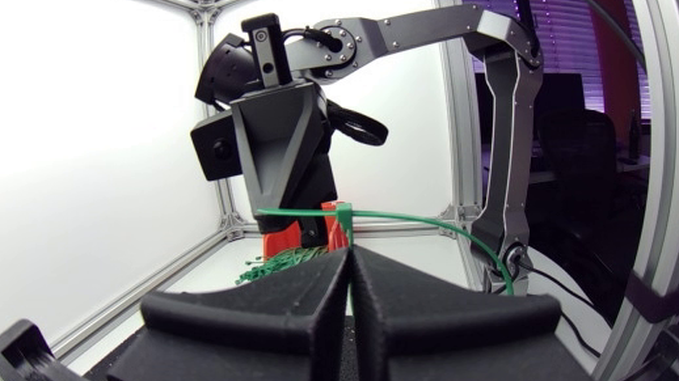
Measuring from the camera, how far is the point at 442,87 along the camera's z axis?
27.46 inches

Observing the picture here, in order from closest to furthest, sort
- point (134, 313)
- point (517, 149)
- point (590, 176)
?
point (517, 149), point (134, 313), point (590, 176)

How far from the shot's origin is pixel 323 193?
0.19 meters

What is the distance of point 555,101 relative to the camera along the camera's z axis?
4.711 feet

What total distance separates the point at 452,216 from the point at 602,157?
943 millimetres

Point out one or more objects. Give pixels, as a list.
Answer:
- tie (344, 216)

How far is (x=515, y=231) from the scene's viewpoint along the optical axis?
342 millimetres

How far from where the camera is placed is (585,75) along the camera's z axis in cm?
178.2

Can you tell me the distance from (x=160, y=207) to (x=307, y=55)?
0.64 m

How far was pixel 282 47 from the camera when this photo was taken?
163 millimetres

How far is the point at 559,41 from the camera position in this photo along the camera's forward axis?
5.864ft

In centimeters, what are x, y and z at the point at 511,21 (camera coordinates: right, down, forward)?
(22.5, -21.8, 29.4)

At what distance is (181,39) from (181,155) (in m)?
0.35

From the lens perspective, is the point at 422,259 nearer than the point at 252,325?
No

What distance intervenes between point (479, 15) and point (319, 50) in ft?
0.75

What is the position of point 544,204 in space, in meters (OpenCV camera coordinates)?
(0.902, 0.077, 1.088)

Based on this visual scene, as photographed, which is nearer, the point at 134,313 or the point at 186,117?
the point at 134,313

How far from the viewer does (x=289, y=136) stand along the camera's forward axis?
156 millimetres
